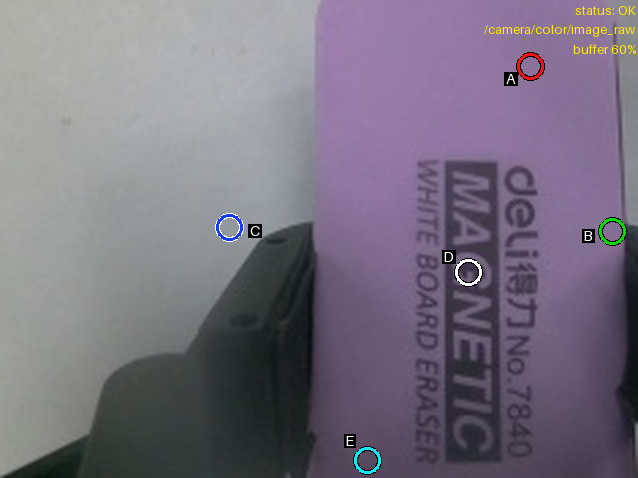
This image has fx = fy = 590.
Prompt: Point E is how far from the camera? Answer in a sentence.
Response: The image puts point E at a depth of 0.085 metres.

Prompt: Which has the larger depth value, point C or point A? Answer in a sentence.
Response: Comparing how far point C and point A are from the camera, the farther is point C.

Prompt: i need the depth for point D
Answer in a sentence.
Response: The distance from the camera to point D is 0.084 metres.

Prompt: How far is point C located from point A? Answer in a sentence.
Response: The 3D distance between point C and point A comes to 0.074 metres.

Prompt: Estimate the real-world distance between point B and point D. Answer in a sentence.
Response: The estimated distance from point D to point B is 0.022 metres.

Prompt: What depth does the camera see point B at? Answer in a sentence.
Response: Point B appears at a camera distance of 0.082 metres.

